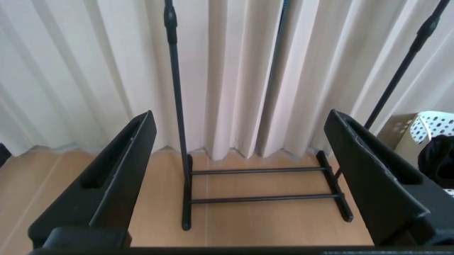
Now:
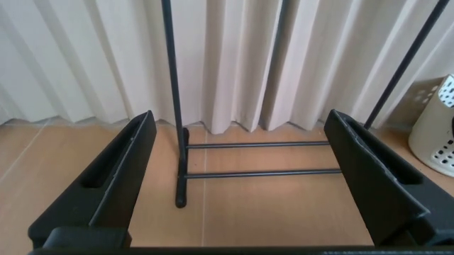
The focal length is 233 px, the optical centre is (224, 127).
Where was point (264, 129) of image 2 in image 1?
[260, 156]
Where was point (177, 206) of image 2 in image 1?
[183, 229]
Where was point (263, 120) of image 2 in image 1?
[259, 147]
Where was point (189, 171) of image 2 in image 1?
[193, 197]
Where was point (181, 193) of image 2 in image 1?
[186, 218]
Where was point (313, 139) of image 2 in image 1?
[304, 166]
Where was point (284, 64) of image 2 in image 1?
[276, 107]
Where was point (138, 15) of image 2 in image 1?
[150, 68]
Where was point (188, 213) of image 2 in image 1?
[193, 235]
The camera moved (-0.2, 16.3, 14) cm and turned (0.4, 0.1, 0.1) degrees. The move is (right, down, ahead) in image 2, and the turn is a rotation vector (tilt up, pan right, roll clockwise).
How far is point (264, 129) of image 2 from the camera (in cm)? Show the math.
Same point in image 1: (260, 156)
Lens distortion: small
Corrected for the turn = (260, 156) rotated by (-0.4, -0.1, -0.1) degrees = (260, 158)
Parallax in y = 158 - 129 = 29 px
Pixels from centre = 158 - 127 = 31 px
Depth = (focal length × move down - pixels from centre × move ahead) / parallax = (233 × 16.3 - 31 × 14) / 29 = (3797.9 - 434) / 29 = 3363.9 / 29 = 116.0 cm
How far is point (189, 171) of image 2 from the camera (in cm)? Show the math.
Same point in image 1: (193, 197)
Lens distortion: small
Corrected for the turn = (193, 197) rotated by (-0.4, -0.1, -0.1) degrees = (193, 199)
Parallax in y = 199 - 171 = 28 px
Pixels from centre = 199 - 127 = 72 px
Depth = (focal length × move down - pixels from centre × move ahead) / parallax = (233 × 16.3 - 72 × 14) / 28 = (3797.9 - 1008) / 28 = 2789.9 / 28 = 99.6 cm
